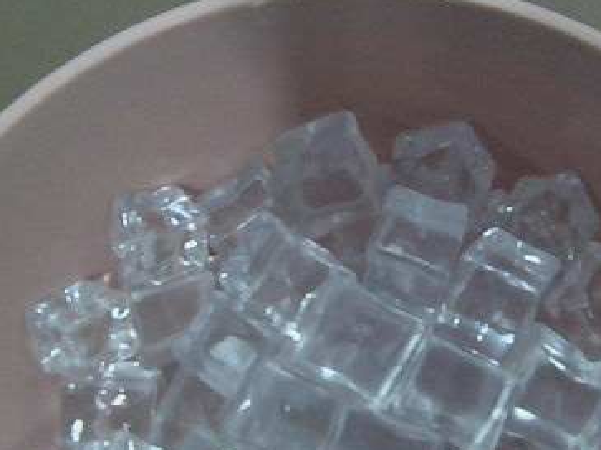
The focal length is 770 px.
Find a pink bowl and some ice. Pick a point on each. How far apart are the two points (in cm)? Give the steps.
Pink bowl: pixel (187, 93), depth ~ 17.3 cm
Ice: pixel (80, 328), depth ~ 19.2 cm
Gap in the image plane ~ 6.4 cm
Depth gap = 19.2 - 17.3 = 1.9 cm
Total distance = sqrt(gap in the image plane**2 + depth gap**2) = sqrt(6.4**2 + 1.9**2) = 6.7 cm
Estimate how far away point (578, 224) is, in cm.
19.4
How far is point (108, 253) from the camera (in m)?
0.197
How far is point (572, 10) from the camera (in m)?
0.252
